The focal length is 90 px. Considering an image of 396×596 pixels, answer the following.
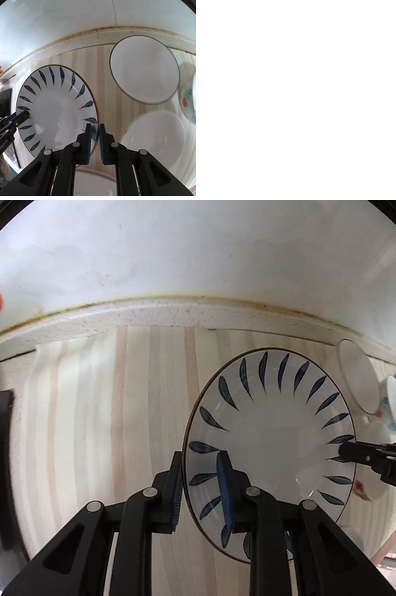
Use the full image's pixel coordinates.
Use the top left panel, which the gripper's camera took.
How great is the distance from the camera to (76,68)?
8.02 inches

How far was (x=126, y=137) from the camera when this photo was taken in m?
0.11

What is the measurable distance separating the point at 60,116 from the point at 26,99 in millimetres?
85

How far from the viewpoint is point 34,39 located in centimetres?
15.0

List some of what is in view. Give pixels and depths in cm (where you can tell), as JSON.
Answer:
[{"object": "striped wooden counter", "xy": [107, 63]}, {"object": "white bowl", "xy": [145, 69], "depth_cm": 12.6}]

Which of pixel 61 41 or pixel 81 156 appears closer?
pixel 81 156

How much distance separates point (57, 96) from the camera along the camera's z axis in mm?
152

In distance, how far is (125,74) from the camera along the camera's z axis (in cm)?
12.7

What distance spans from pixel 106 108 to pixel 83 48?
0.15 meters

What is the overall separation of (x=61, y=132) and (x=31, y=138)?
0.08 m

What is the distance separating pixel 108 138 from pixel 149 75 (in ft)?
0.35

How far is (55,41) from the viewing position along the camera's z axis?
0.18 m

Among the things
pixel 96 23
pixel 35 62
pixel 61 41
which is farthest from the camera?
pixel 35 62

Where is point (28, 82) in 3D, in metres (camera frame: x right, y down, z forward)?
(-0.130, -0.030, 0.140)

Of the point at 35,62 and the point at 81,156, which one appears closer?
the point at 81,156

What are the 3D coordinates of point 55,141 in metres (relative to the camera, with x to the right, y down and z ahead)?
(-0.079, 0.082, 0.150)

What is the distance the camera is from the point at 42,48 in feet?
0.62

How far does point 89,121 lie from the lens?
0.430ft
